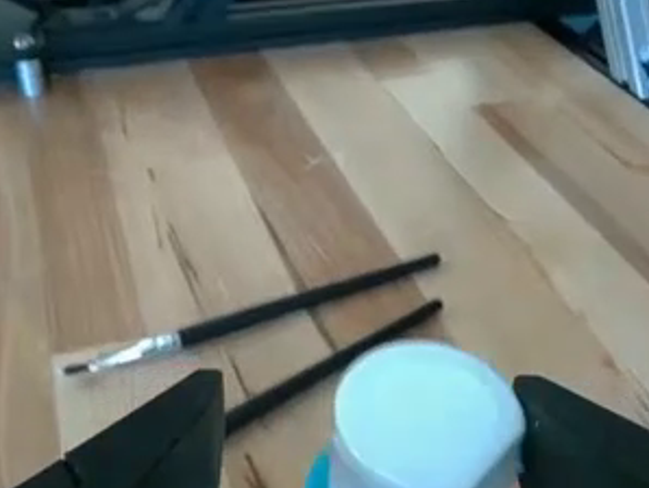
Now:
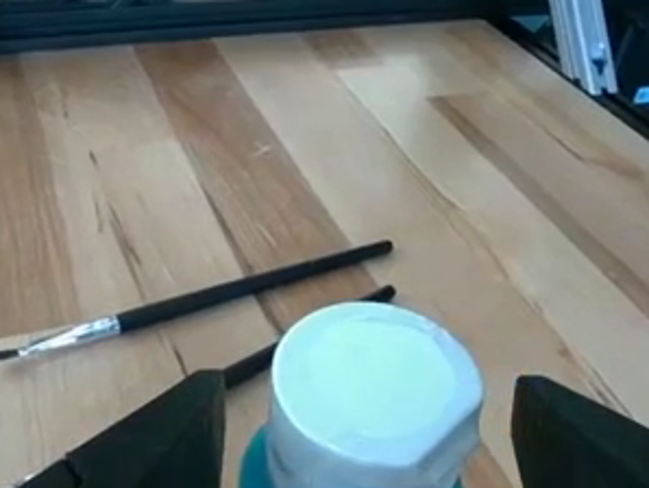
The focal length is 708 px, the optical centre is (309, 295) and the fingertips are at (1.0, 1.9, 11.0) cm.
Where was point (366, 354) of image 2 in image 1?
[420, 393]
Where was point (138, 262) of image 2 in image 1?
[196, 277]
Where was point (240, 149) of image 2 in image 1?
[291, 162]
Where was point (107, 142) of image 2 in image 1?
[164, 159]
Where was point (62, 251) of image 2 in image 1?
[124, 267]
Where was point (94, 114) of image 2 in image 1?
[151, 131]
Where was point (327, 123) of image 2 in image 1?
[375, 134]
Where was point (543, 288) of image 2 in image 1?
[588, 298]
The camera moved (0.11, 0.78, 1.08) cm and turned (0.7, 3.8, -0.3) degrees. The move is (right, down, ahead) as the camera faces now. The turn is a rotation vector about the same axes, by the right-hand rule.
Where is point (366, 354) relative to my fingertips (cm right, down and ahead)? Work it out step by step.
Same point in image 1: (420, 393)
Lens distortion: small
Corrected for the turn = (420, 393) rotated by (-0.7, -3.8, 0.3) degrees = (372, 401)
Parallax in y = 401 − 354 = 47 px
Pixels from centre = 401 − 295 = 106 px
Depth = (focal length × move down − pixels from centre × move ahead) / parallax = (708 × 0.78 − 106 × 1.08) / 47 = (552.24 − 114.48) / 47 = 437.76 / 47 = 9.3 cm
Right of the camera = (x − centre x) × depth / focal length = (366 − 309) × 9.3 / 708 = 0.7 cm
Down from the camera = (y − centre y) × depth / focal length = (354 − 295) × 9.3 / 708 = 0.8 cm
From the fingertips = (right, down, depth) − fingertips = (0.7, 0.8, 9.3) − (1.0, 1.9, 11.0) = (-0.3, -1.1, -1.7) cm
Is that point where the fingertips would close? maybe
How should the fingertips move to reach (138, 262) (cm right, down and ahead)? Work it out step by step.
Same point in image 1: (196, 277)
Lens distortion: small
Corrected for the turn = (196, 277) rotated by (-0.7, -3.8, 0.3) degrees = (147, 285)
Parallax in y = 285 − 262 = 23 px
Pixels from centre = 285 − 295 = -10 px
Depth = (focal length × move down − pixels from centre × move ahead) / parallax = (708 × 0.78 − (-10) × 1.08) / 23 = (552.24 − (-10.8)) / 23 = 563.04 / 23 = 24.5 cm
Right of the camera = (x − centre x) × depth / focal length = (138 − 309) × 24.5 / 708 = -5.9 cm
Down from the camera = (y − centre y) × depth / focal length = (262 − 295) × 24.5 / 708 = -1.1 cm
From the fingertips = (right, down, depth) − fingertips = (-5.9, -1.1, 24.5) − (1.0, 1.9, 11.0) = (-6.9, -3.0, 13.5) cm
Is that point where the fingertips would close? no
